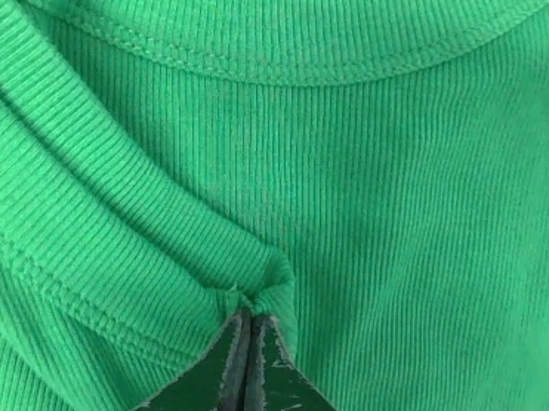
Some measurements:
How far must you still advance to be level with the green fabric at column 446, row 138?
About 3.7 cm.
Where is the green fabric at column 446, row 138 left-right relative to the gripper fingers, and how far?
Right 4.9 cm.
